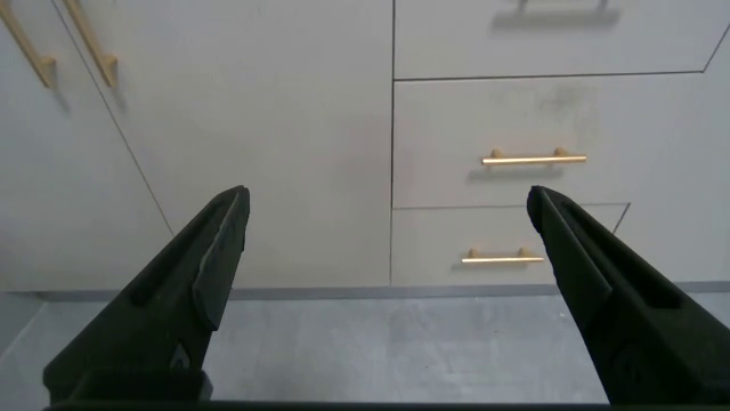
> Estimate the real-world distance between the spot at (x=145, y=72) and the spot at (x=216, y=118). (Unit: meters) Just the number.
0.102
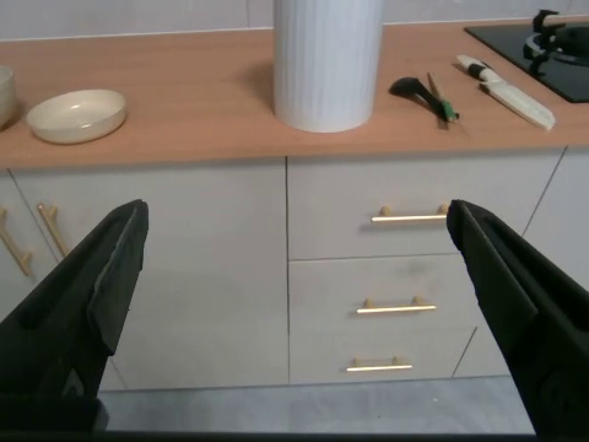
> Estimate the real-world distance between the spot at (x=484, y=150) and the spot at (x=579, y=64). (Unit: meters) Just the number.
0.317
